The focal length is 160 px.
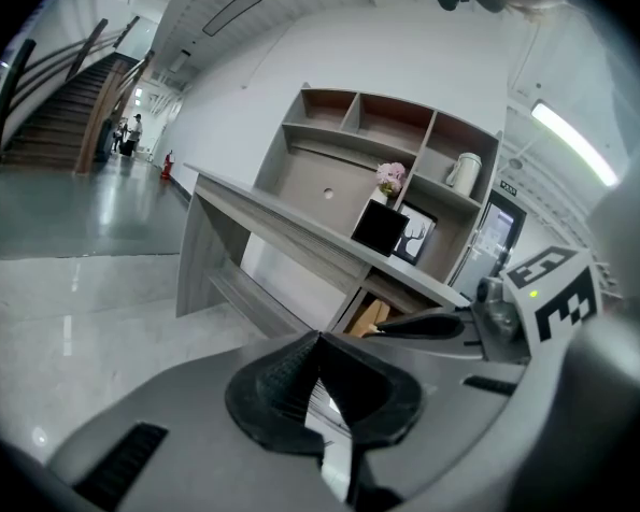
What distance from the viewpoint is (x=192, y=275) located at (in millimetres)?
616

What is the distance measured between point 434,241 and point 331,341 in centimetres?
62.9

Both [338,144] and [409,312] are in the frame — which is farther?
[338,144]

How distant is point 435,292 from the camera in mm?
184

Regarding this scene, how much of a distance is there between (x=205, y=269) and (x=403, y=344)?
0.82 meters

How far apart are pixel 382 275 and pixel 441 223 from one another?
1.523 ft

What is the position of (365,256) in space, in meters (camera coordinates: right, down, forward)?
(0.061, 0.001, 0.216)

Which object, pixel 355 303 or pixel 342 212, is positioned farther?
pixel 342 212

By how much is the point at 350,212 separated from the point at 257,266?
60.3 centimetres

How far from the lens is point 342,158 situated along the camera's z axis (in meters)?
0.65

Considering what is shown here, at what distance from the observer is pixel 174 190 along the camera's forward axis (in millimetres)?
1526

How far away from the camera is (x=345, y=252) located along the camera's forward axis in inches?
10.60

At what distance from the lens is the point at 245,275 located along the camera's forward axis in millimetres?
712

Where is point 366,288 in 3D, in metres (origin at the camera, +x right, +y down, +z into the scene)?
(0.077, 0.055, 0.261)

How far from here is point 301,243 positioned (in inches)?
11.84

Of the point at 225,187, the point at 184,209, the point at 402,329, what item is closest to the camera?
the point at 402,329

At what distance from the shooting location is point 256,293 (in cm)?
68.5

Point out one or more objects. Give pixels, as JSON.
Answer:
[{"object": "staircase", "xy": [59, 107]}]
